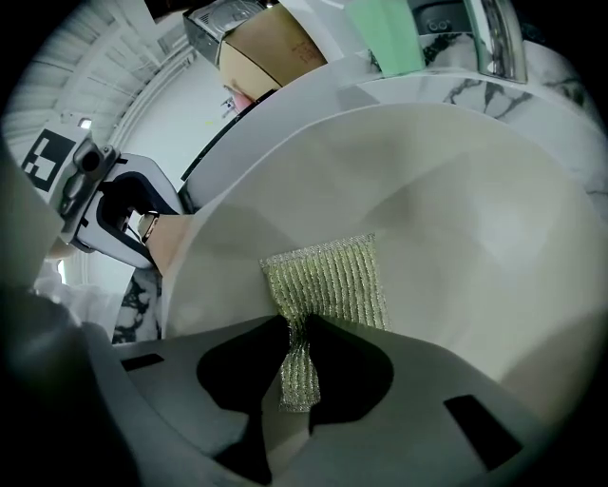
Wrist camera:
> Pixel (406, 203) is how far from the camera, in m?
0.113 m
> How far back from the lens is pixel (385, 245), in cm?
12.2 cm
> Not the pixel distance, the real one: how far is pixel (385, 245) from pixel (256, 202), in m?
0.120 m
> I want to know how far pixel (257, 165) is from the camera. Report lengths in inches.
3.5 in
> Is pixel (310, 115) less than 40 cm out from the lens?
yep
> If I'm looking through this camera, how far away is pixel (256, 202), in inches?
4.4 in
